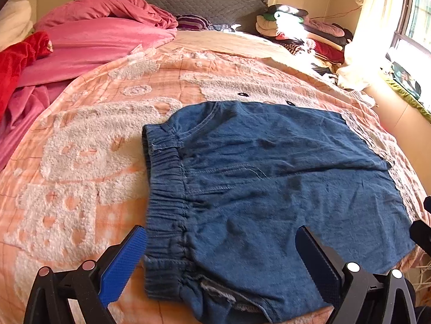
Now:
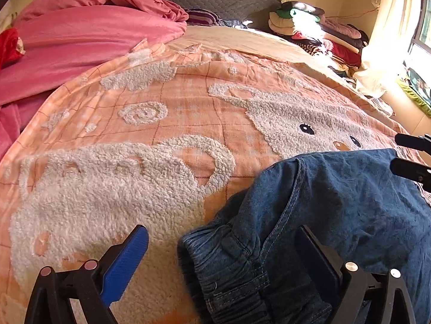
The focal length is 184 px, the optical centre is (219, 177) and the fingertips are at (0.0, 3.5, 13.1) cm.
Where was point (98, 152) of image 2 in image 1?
[109, 105]
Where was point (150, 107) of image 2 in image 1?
[140, 87]
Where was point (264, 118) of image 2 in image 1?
[211, 89]
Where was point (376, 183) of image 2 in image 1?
[299, 125]
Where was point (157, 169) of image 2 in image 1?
[140, 110]
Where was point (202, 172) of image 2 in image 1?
[163, 111]
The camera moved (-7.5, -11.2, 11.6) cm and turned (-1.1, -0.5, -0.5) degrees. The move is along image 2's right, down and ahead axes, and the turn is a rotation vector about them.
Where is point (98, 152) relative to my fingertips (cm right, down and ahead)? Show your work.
Match in image 1: (109, 105)
Lens distortion: too large to triangulate
Estimated depth ~ 15.6 cm
Right of the camera ~ -12.2 cm
Down from the camera ~ -2.6 cm
From the fingertips = (right, down, depth) - fingertips = (-12.2, -2.6, 15.6) - (0.0, 3.5, 13.1) = (-12.2, -6.1, 2.5) cm
If I closed now, would that point be between the fingertips? no
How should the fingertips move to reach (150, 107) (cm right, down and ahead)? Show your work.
Match in image 1: (140, 87)
Lens distortion: too large to triangulate
Estimated depth ~ 23.8 cm
Right of the camera ~ -10.0 cm
Down from the camera ~ -10.1 cm
From the fingertips = (right, down, depth) - fingertips = (-10.0, -10.1, 23.8) - (0.0, 3.5, 13.1) = (-10.0, -13.6, 10.7) cm
If I closed now, would that point be between the fingertips? no
